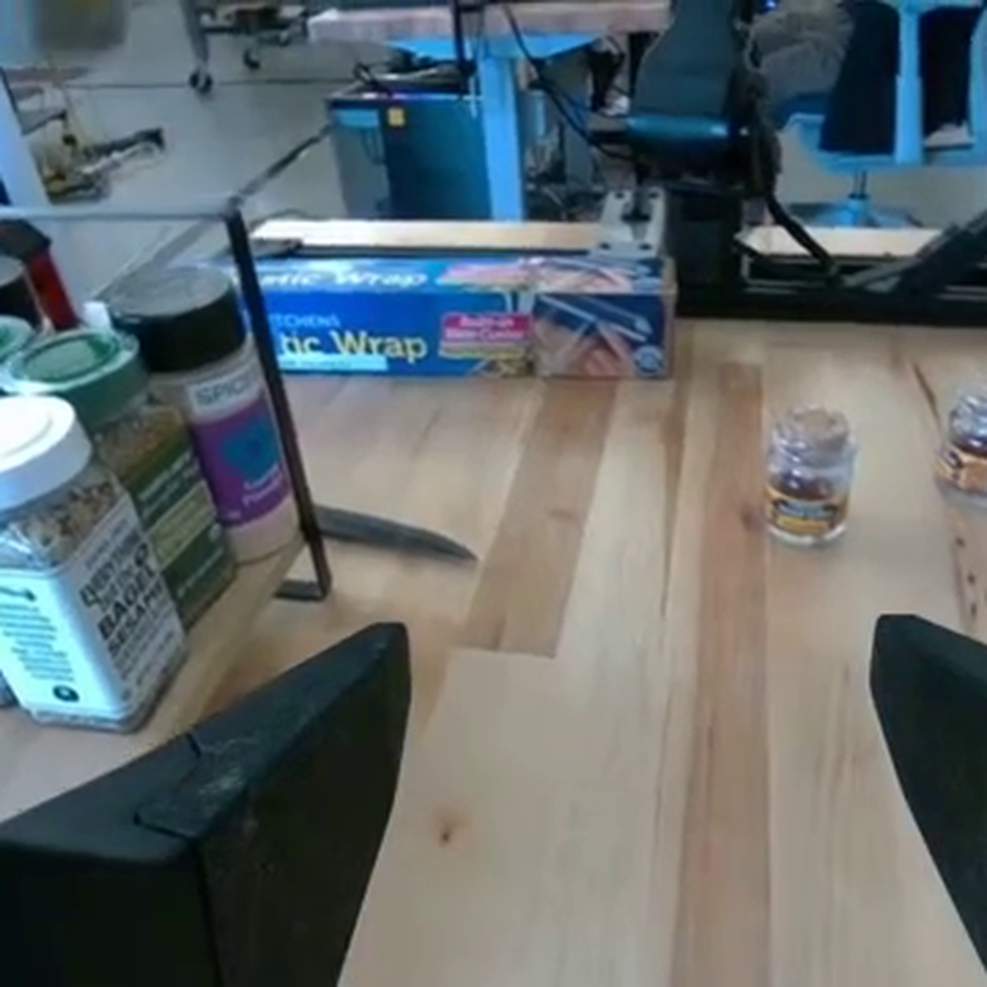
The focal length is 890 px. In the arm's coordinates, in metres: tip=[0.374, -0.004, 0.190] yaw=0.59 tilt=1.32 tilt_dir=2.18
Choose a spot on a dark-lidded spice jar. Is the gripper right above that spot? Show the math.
Dark-lidded spice jar: at (83, 368)
Going straight down, the gripper lands: below the image
Offset right in the image ≈ -0.163 m
Offset up in the image ≈ 0.175 m
Image right, in the arm's axes = (cos(yaw), sin(yaw)) = (cos(0.59), sin(0.59)) = (0.831, 0.556)
Image up, in the arm's axes = (-sin(yaw), cos(yaw)) = (-0.556, 0.831)
Move = offset right × image right + offset up × image up = -0.163 × (0.831, 0.556) + 0.175 × (-0.556, 0.831) = (-0.233, 0.055) m
Goal = tip + move = (0.374, -0.004) + (-0.233, 0.055) = (0.141, 0.051) m
Length of the move = √((-0.233)² + 0.055²) = 0.239 m
Lined up (within 0.02 m)? 0.239 ≥ 0.02, so no
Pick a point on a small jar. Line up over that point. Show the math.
Small jar: at (812, 451)
Going straight down, the gripper lands: below the image
Offset right in the image ≈ 0.098 m
Offset up in the image ≈ 0.264 m
Image right, in the arm's axes = (cos(yaw), sin(yaw)) = (cos(0.59), sin(0.59)) = (0.831, 0.556)
Image up, in the arm's axes = (-sin(yaw), cos(yaw)) = (-0.556, 0.831)
Move = offset right × image right + offset up × image up = 0.098 × (0.831, 0.556) + 0.264 × (-0.556, 0.831) = (-0.065, 0.274) m
Goal = tip + move = (0.374, -0.004) + (-0.065, 0.274) = (0.309, 0.270) m
Length of the move = √((-0.065)² + 0.274²) = 0.282 m
Already lined up (within 0.02 m)? 0.282 ≥ 0.02, so no
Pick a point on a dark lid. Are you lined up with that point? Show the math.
Dark lid: at (174, 305)
Going straight down, the gripper lands: below the image
Offset right in the image ≈ -0.144 m
Offset up in the image ≈ 0.209 m
Image right, in the arm's axes = (cos(yaw), sin(yaw)) = (cos(0.59), sin(0.59)) = (0.831, 0.556)
Image up, in the arm's axes = (-sin(yaw), cos(yaw)) = (-0.556, 0.831)
Move = offset right × image right + offset up × image up = -0.144 × (0.831, 0.556) + 0.209 × (-0.556, 0.831) = (-0.236, 0.094) m
Goal = tip + move = (0.374, -0.004) + (-0.236, 0.094) = (0.138, 0.090) m
Length of the move = √((-0.236)² + 0.094²) = 0.254 m
Lined up (within 0.02 m)? 0.254 ≥ 0.02, so no
